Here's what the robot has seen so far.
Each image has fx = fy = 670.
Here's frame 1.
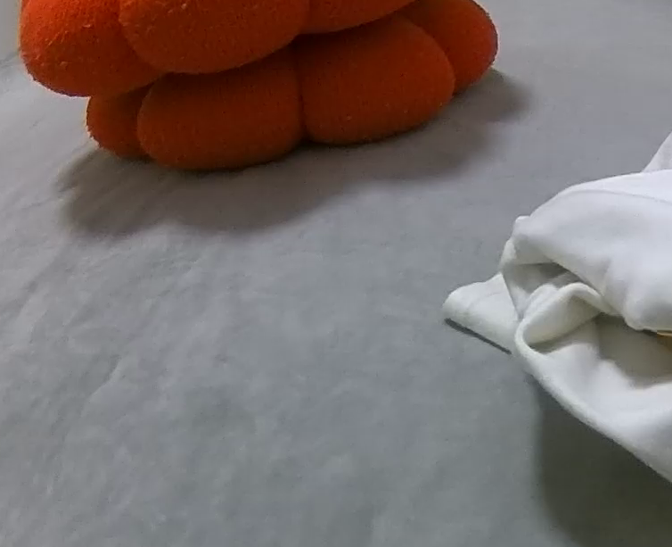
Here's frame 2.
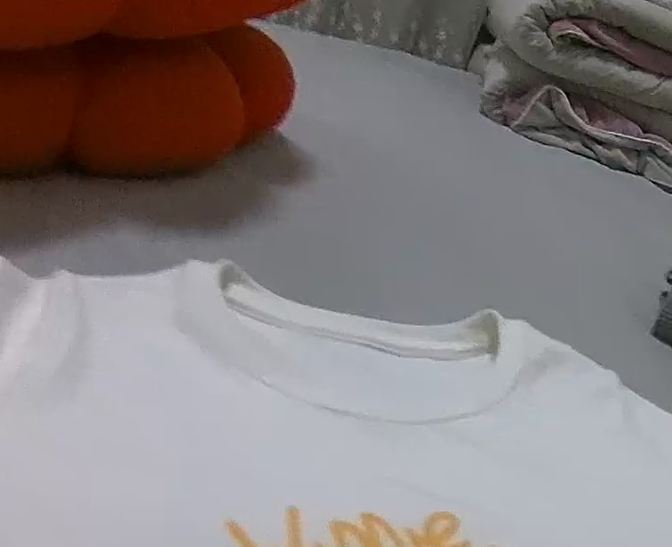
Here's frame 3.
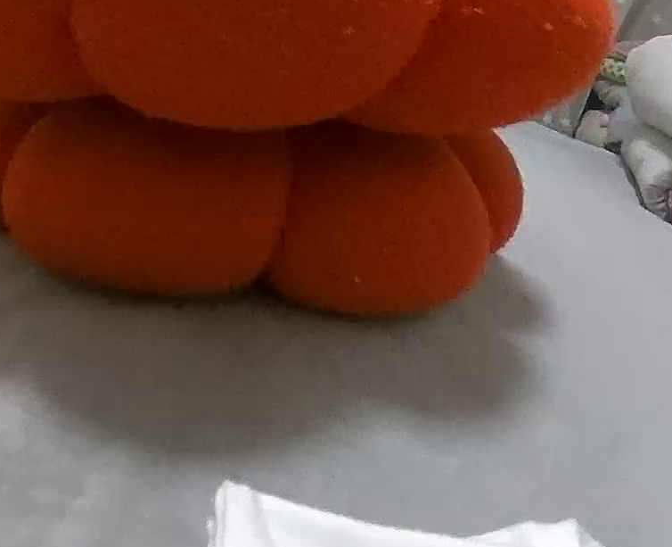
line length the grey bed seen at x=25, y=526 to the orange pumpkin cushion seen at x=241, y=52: 0.154 m
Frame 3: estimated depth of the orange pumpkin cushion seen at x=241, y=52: 0.206 m
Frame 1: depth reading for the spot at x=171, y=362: 0.333 m
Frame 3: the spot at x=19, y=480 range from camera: 0.184 m
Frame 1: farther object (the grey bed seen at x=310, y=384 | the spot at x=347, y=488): the grey bed seen at x=310, y=384
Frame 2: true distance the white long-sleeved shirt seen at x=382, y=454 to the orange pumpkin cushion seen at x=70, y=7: 0.285 m
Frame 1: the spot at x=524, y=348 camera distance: 0.197 m
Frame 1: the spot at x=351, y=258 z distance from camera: 0.379 m
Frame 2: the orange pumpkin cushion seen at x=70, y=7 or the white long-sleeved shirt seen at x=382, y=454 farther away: the orange pumpkin cushion
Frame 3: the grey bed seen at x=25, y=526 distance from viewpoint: 0.169 m
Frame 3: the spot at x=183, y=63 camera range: 0.208 m
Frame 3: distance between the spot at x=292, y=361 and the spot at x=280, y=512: 0.108 m
